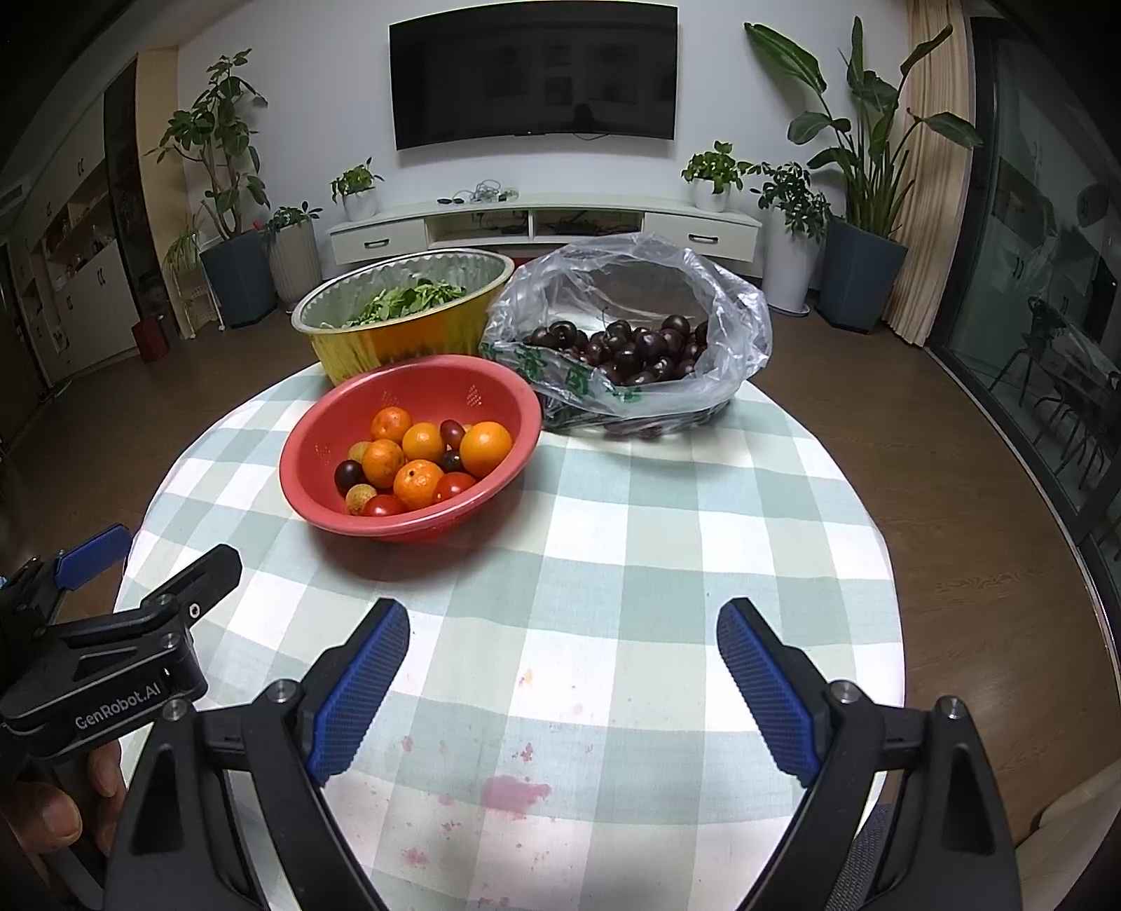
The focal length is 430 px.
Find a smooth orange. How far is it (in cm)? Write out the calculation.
Pixel: (488, 441)
Edge pixels: (464, 466), (503, 427)
Apparent size = sqrt((503 - 464)^2 + (466 - 427)^2) = 55 px
Actual size: about 3.9 cm
Depth = focal length * actual size / apparent size = 430 * 3.9 / 55 = 30.5 cm
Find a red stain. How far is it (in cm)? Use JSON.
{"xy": [508, 795], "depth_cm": 17.4}
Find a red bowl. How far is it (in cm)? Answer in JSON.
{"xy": [469, 390], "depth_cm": 35.5}
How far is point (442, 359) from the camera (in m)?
0.352
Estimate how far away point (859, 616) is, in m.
0.236
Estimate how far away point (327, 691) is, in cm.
7.1
